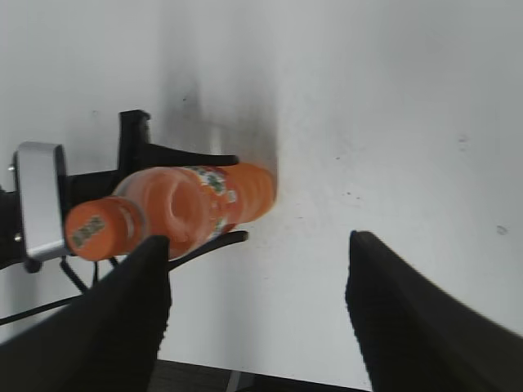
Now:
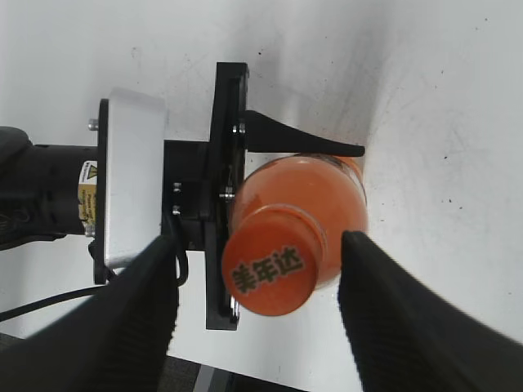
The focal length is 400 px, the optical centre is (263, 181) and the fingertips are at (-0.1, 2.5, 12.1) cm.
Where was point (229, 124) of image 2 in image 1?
[132, 154]
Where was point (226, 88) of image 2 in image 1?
[130, 129]
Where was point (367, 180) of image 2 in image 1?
[282, 186]
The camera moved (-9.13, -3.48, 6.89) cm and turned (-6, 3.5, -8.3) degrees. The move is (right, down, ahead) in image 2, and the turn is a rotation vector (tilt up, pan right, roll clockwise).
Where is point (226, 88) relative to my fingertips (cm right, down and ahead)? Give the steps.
In image 1: (130, 129)
Lens distortion: small
With the camera's turn undone = (130, 129) rotated by (6, -3.5, 8.3) degrees = (112, 63)
Shift in x = 112 - 226 = -114 px
Pixels from centre = 112 - 263 = -151 px
Depth = (focal length · move right - pixels from centre · move ahead) / shift = (400 · (-9.13) - (-151) · 6.89) / (-114) = (-3652 - (-1040.39)) / (-114) = -2611.61 / (-114) = 22.9 cm
Right of the camera = (x - centre x) · depth / focal length = (226 - 263) · 22.9 / 400 = -2.1 cm
Down from the camera = (y - centre y) · depth / focal length = (88 - 181) · 22.9 / 400 = -5.3 cm
Offset = (right, down, depth) - fingertips = (-2.1, -5.3, 22.9) - (-0.1, 2.5, 12.1) = (-2.0, -7.8, 10.8) cm
Between the fingers? no
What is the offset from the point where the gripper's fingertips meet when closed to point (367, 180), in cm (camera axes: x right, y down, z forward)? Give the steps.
In image 1: (282, 186)
Lens distortion: small
With the camera's turn undone = (282, 186) rotated by (6, -3.5, 8.3) degrees = (260, 145)
Shift in x = 260 - 367 = -107 px
Pixels from centre = 260 - 263 = -3 px
Depth = (focal length · move right - pixels from centre · move ahead) / shift = (400 · (-9.13) - (-3) · 6.89) / (-107) = (-3652 - (-20.67)) / (-107) = -3631.33 / (-107) = 33.9 cm
Right of the camera = (x - centre x) · depth / focal length = (367 - 263) · 33.9 / 400 = 8.8 cm
Down from the camera = (y - centre y) · depth / focal length = (180 - 181) · 33.9 / 400 = -0.1 cm
Offset = (right, down, depth) - fingertips = (8.8, -0.1, 33.9) - (-0.1, 2.5, 12.1) = (8.9, -2.6, 21.8) cm
Between the fingers? no
